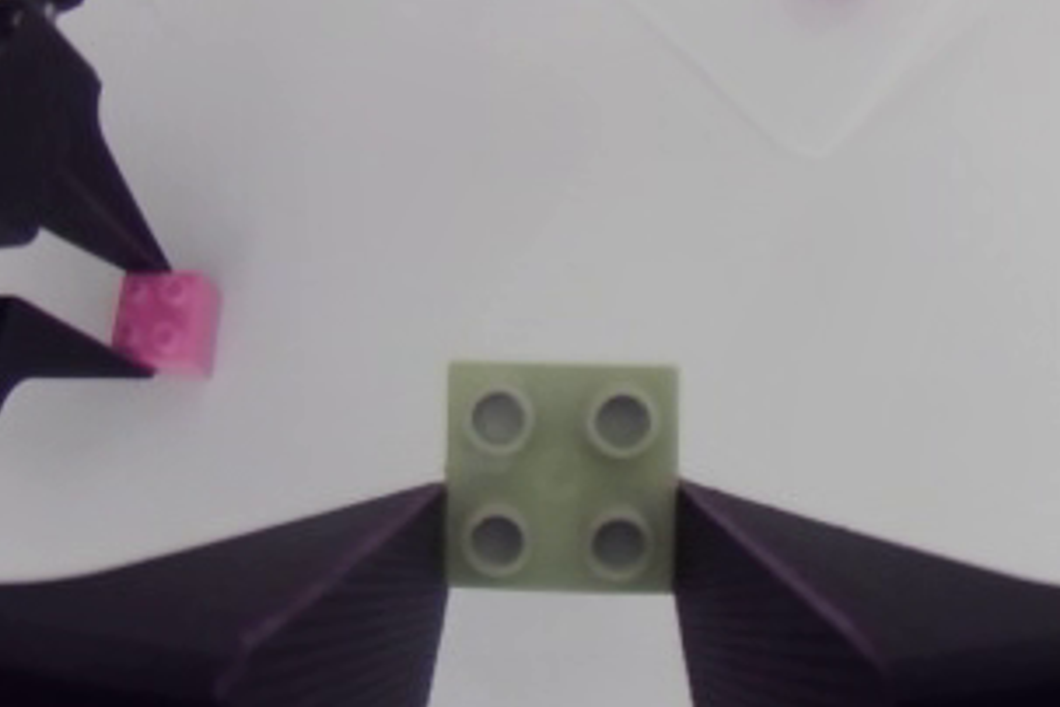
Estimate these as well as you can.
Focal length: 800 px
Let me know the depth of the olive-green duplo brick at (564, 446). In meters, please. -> 0.10
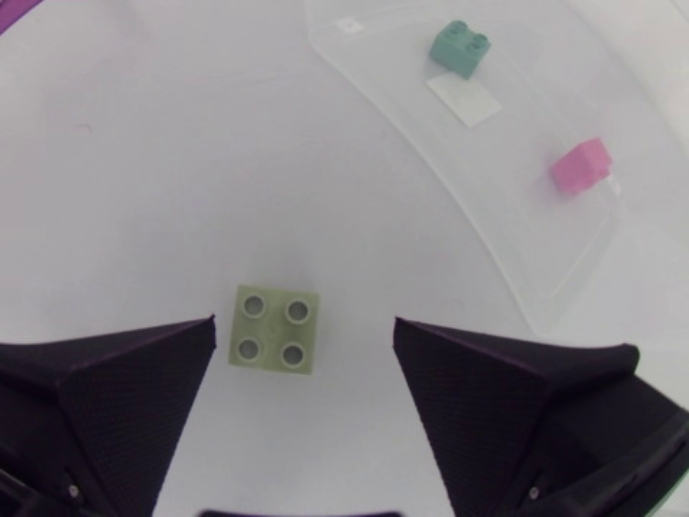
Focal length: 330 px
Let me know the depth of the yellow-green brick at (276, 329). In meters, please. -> 0.11
